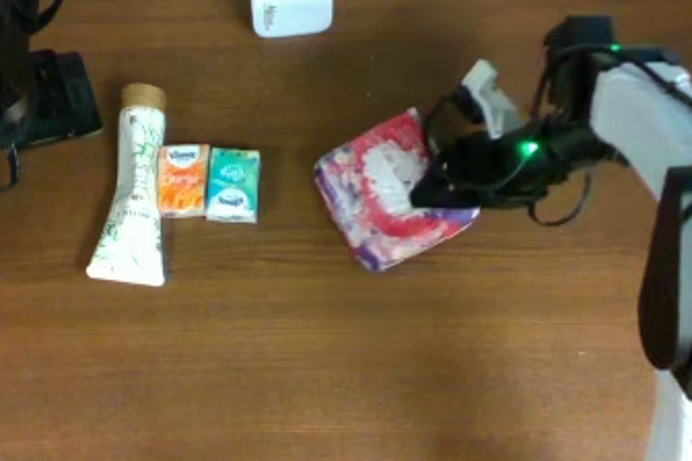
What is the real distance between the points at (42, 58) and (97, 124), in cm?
6.4
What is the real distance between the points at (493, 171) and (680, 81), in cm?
19.7
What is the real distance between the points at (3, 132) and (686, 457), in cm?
50.3
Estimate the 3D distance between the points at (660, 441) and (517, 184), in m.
0.295
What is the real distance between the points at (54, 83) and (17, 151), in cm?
5.8
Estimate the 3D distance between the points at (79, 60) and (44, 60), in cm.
3.8
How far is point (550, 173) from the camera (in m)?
0.839
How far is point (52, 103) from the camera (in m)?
0.700
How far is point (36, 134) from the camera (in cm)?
69.6
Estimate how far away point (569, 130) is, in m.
0.812
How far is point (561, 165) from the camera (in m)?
0.828
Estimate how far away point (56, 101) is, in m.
0.701
